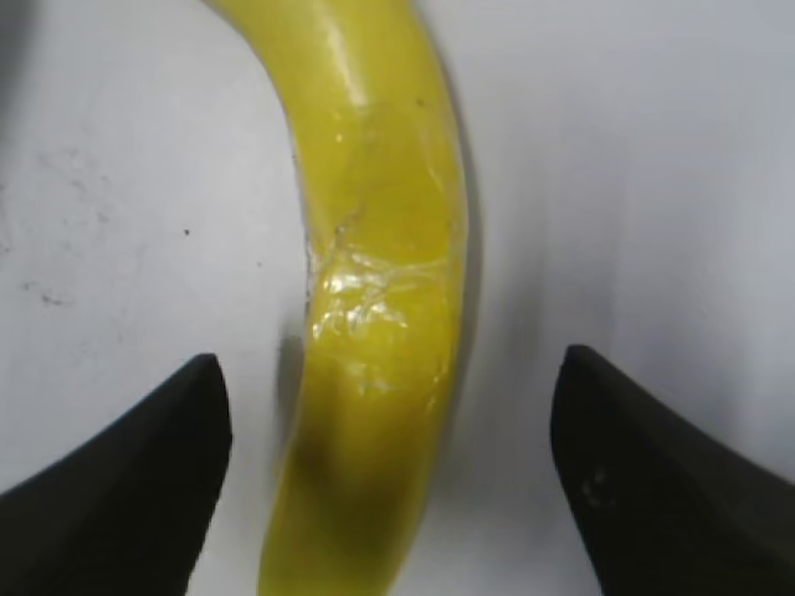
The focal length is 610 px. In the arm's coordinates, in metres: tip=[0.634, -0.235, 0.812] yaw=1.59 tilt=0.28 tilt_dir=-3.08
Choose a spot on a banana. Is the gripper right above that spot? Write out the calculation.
Banana: pixel (379, 309)
Where the gripper would land: (394, 403)
Gap right in the image ≈ -0.003 m
Gap up in the image ≈ 0.020 m
Image right, in the arm's axes = (cos(yaw), sin(yaw)) = (cos(1.59), sin(1.59)) = (-0.019, 1.000)
Image up, in the arm's axes = (-sin(yaw), cos(yaw)) = (-1.000, -0.019)
Move = gap right · image right + gap up · image up = -0.003 · (-0.019, 1.000) + 0.020 · (-1.000, -0.019) = (-0.020, -0.003) m
New position = tip + move = (0.634, -0.235) + (-0.020, -0.003) = (0.614, -0.238) m
Distance to move = √((-0.020)² + (-0.003)²) = 0.02022 m
Lined up (within 0.02 m)? 0.02022 ≥ 0.02, so no
